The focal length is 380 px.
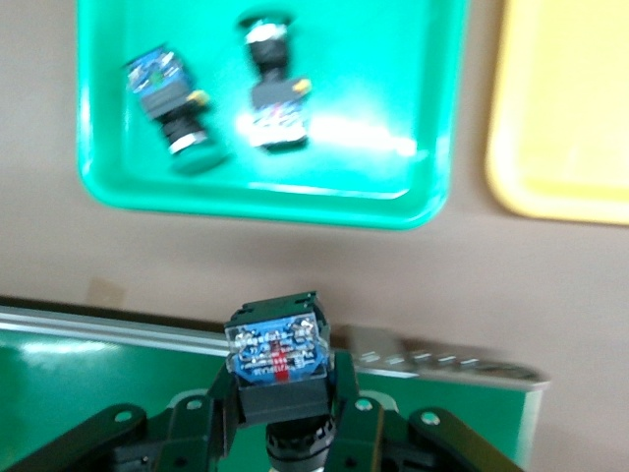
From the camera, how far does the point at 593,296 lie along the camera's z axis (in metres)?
0.281

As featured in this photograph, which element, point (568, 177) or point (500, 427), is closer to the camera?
point (500, 427)

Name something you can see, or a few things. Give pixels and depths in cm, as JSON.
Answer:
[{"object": "button", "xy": [277, 359], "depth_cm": 13.9}]

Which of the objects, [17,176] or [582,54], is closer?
[582,54]

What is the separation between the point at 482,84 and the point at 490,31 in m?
0.035

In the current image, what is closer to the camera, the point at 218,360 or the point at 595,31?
the point at 218,360

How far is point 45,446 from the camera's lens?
0.320 ft

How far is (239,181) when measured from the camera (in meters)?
0.280

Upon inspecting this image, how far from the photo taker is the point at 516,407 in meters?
0.225

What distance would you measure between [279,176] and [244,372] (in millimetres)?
168

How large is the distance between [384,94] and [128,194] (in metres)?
0.193

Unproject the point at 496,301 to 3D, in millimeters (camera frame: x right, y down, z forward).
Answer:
(135, 48, 284)

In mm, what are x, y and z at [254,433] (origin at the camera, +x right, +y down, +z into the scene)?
(-38, 119, 229)

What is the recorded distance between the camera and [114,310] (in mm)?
297

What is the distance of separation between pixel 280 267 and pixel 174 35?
18.5 centimetres

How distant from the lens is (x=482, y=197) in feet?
0.900

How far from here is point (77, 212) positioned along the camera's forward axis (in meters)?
0.289

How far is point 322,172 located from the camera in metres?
0.277
